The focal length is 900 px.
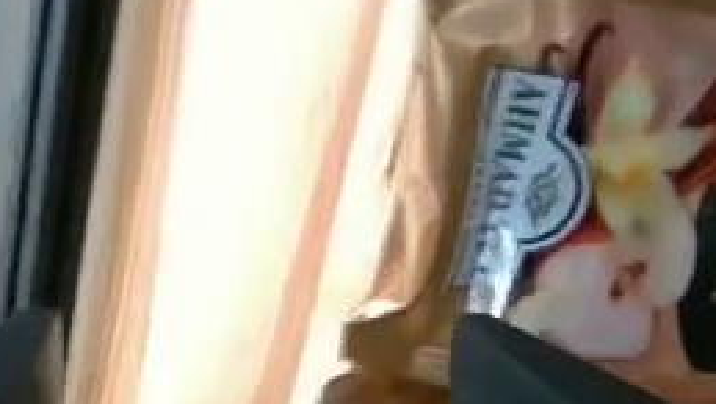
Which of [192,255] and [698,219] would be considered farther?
[192,255]

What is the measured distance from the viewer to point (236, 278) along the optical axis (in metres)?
0.248

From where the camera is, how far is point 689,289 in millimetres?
134

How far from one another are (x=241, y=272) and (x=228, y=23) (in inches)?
2.70

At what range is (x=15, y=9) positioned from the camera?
1.802 m

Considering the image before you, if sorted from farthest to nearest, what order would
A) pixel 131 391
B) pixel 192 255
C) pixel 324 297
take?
pixel 131 391, pixel 192 255, pixel 324 297

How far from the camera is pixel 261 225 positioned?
241 mm

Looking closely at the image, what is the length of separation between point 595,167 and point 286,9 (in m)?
0.121

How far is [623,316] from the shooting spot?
0.135 m

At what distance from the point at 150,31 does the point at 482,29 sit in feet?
0.524

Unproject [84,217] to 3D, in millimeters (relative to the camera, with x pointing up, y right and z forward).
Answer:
(-5, -91, 289)

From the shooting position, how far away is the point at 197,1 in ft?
0.817

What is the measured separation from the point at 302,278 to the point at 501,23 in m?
0.121

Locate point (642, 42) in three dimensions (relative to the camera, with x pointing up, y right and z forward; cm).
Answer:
(2.1, 3.7, 12.8)

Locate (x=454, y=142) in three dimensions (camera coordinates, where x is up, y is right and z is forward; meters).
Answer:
(0.008, 0.013, 0.129)

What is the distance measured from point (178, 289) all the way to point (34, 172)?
70mm

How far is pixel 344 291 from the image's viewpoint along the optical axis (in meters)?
0.226

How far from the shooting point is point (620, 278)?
0.438 ft

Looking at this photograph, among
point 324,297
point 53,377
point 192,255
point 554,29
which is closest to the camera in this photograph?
point 53,377

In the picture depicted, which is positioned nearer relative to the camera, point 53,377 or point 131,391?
point 53,377

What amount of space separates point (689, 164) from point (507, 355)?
0.048 metres

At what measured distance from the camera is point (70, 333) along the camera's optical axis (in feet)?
0.984
